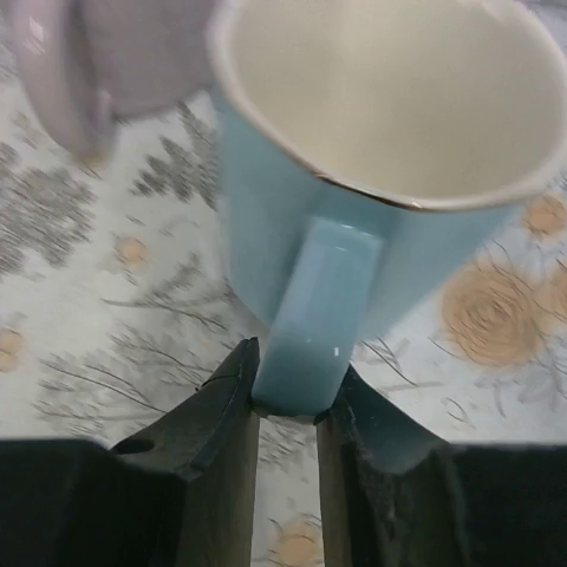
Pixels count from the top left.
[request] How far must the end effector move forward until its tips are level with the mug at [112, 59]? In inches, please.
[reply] around 4.9 in
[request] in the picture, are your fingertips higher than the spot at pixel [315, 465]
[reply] yes
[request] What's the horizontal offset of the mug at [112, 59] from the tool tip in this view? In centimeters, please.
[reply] left 7.2 cm
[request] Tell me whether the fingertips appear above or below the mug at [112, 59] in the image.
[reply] below
